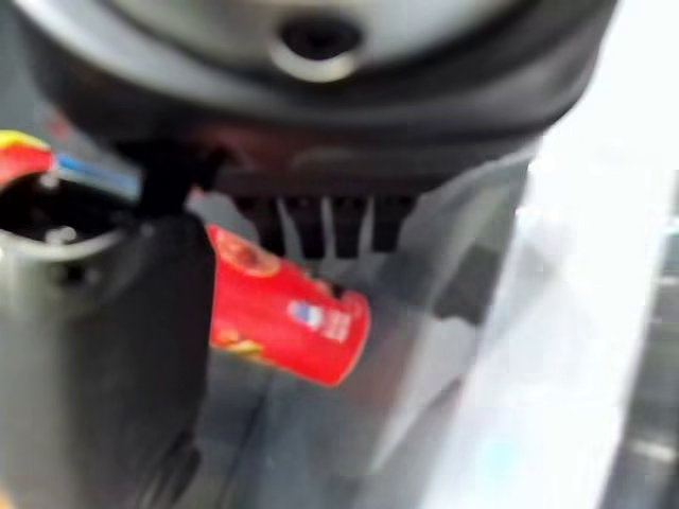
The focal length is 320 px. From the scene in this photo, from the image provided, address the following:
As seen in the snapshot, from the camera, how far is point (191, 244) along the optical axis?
2.95 inches

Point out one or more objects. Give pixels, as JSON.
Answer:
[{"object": "can", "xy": [286, 319]}]

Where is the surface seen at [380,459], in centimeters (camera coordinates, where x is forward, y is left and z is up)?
(15.0, -2.0, -9.1)

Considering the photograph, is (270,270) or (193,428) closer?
(193,428)

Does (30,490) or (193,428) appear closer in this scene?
(30,490)

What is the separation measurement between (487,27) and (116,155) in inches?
2.50

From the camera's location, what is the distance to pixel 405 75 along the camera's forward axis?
4.8 centimetres

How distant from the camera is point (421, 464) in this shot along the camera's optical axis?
0.133 m

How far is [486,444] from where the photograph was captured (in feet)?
0.445

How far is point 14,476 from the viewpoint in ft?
0.222

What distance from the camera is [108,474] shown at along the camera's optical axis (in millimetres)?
73

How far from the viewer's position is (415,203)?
0.098 meters

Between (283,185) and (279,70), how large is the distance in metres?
0.028

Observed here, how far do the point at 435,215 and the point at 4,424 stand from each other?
183 millimetres

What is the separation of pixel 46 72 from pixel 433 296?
15.6 centimetres

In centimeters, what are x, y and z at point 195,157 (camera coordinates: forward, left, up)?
(5.9, 2.6, 2.0)

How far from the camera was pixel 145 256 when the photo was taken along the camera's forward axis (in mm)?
65
